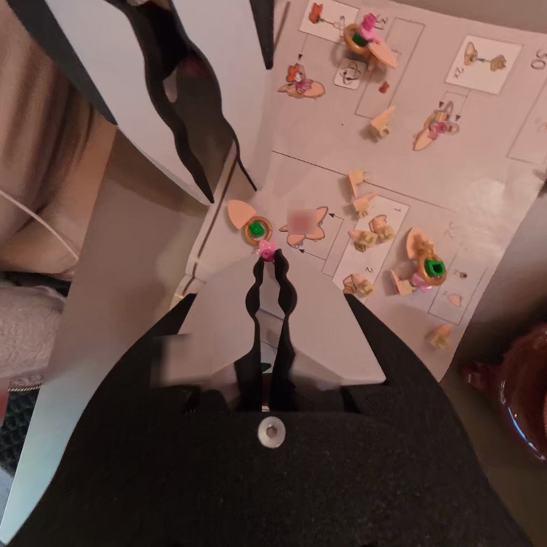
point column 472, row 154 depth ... 12.9 cm
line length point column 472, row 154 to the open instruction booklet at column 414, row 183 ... 3.2 cm
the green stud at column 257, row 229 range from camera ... 14.8 cm
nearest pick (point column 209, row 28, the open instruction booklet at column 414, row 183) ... point column 209, row 28
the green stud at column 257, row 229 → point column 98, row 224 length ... 13.4 cm
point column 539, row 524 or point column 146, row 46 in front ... point column 146, row 46
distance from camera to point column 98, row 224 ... 18.3 cm
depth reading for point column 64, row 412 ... 19.7 cm
